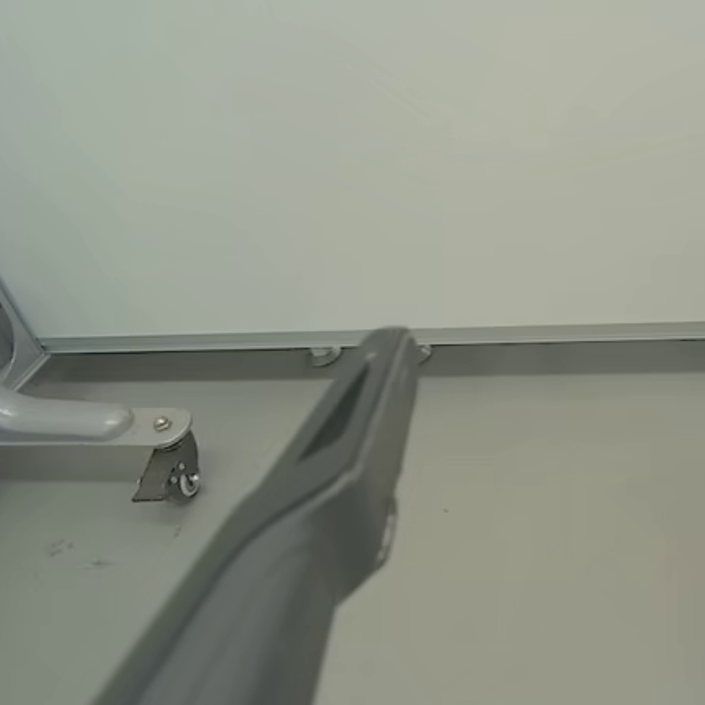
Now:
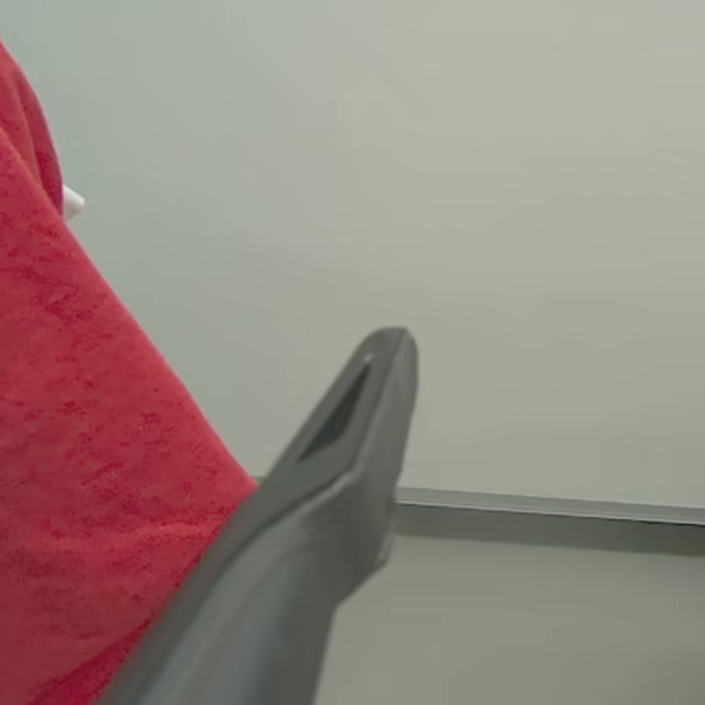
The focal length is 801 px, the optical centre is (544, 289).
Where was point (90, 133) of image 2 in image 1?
out of view
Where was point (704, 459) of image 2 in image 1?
out of view
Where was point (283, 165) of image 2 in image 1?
out of view
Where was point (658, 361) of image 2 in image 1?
out of view
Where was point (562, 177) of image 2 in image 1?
out of view
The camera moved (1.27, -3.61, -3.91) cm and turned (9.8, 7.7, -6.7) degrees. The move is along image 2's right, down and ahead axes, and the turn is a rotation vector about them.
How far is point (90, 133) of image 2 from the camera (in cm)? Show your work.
Match in image 1: out of view, so can't triangulate
Depth by eye ~ 64.7 cm
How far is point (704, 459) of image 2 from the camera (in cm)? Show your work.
Match in image 1: out of view, so can't triangulate
Depth by eye ~ 76.3 cm
